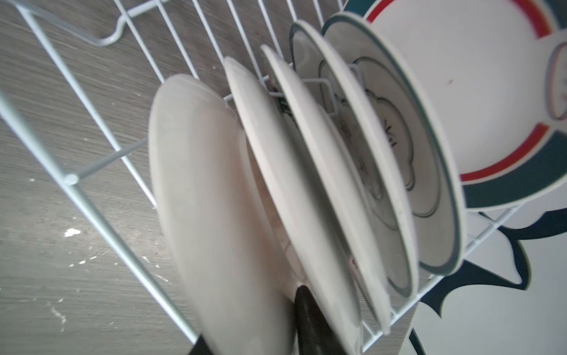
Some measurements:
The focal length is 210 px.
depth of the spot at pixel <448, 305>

I'd estimate 417 mm.

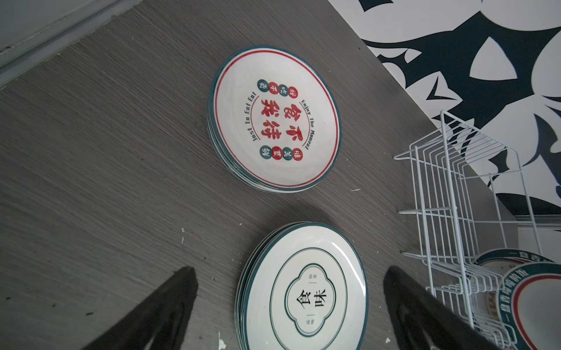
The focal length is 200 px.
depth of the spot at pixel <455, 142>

I'd estimate 601 mm.

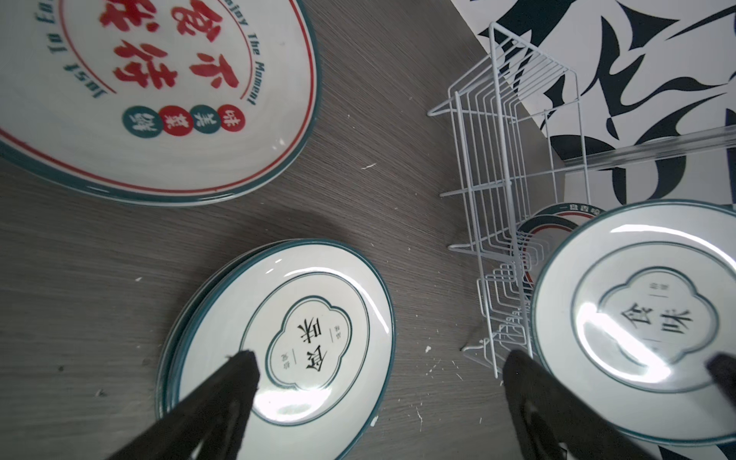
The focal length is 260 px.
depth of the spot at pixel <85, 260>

I'd estimate 159 mm.

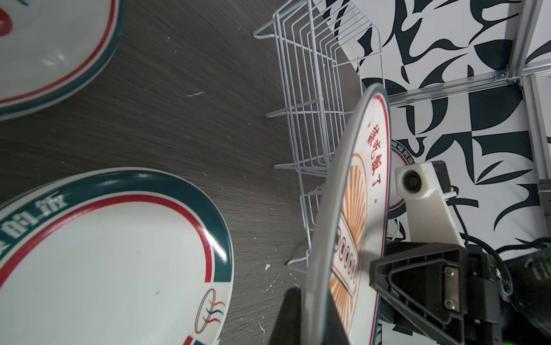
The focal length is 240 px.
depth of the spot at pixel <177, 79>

I'd estimate 269 mm.

